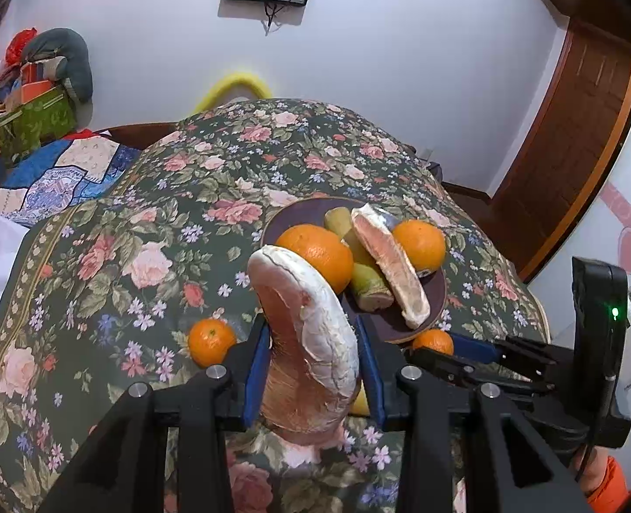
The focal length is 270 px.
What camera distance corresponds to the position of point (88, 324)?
0.473 feet

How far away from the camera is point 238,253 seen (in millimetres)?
242

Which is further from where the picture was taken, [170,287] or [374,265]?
[374,265]

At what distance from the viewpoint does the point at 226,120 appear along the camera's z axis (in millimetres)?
514

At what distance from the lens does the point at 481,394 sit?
0.060 m

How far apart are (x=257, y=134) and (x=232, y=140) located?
2.03 inches

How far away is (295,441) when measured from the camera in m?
0.140

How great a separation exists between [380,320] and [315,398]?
141 millimetres

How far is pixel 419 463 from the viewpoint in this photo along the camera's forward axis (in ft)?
0.137

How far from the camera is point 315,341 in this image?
0.305 ft

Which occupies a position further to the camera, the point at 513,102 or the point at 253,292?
the point at 513,102

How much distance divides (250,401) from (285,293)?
0.131 feet

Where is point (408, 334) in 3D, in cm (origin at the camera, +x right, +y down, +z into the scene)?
(7.9, 6.6, 21.2)

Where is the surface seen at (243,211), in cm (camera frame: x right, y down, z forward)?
(-8.2, -5.2, 30.0)

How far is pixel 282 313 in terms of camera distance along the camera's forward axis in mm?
100

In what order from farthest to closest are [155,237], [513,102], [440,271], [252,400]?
[513,102] > [440,271] > [155,237] > [252,400]

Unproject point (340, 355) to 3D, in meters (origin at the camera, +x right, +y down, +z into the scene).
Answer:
(0.009, 0.035, 0.091)

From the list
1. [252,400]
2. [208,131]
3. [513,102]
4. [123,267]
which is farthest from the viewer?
[513,102]

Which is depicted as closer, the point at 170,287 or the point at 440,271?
the point at 170,287

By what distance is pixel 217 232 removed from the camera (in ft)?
0.840

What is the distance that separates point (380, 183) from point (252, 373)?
431mm

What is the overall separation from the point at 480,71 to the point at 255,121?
1.696 meters

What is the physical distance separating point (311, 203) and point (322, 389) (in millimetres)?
244
